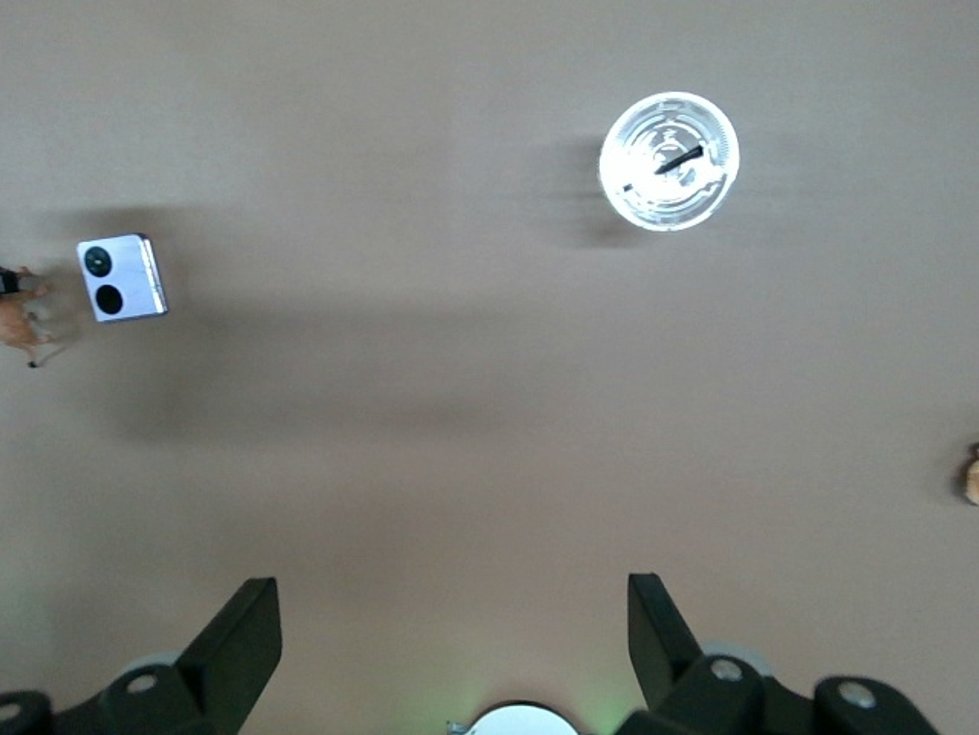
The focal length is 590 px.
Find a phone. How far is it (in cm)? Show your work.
Location: (120, 274)
Edge pixels: (111, 238), (132, 318)
Size in pixels = sqrt((132 - 111)^2 + (318 - 238)^2) = 83 px
Actual size ≈ 8.5 cm
Distance = focal length * actual size / size in pixels = 590 * 8.5 / 83 = 60.4 cm
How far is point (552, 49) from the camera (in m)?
0.55
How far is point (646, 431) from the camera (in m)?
0.62
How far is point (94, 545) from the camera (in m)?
0.73
